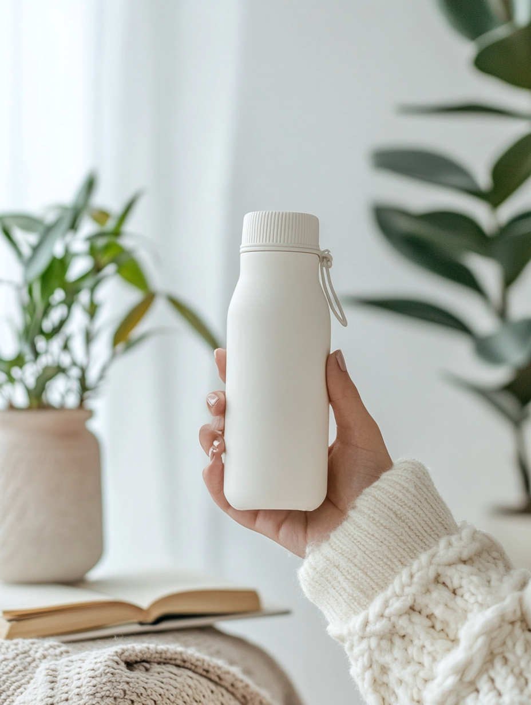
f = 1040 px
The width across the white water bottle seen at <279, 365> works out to 6 centimeters.
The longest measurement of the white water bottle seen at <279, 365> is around 18 centimeters.
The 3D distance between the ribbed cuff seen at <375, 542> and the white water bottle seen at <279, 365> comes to 13 centimeters.
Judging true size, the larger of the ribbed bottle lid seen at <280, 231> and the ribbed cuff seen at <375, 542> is the ribbed cuff.
